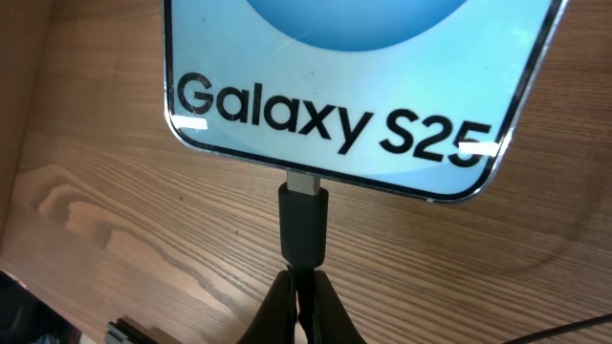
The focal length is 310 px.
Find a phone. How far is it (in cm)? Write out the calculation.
Position in the image: (364, 94)
Edges: (165, 100), (525, 100)
Apparent size = 525 - 165 = 360 px
True size ≈ 6.6 cm
Distance from the camera = focal length * true size / apparent size = 310 * 6.6 / 360 = 5.7 cm
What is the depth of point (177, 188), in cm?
43.4
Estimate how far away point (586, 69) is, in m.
0.248
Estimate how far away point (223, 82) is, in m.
0.061
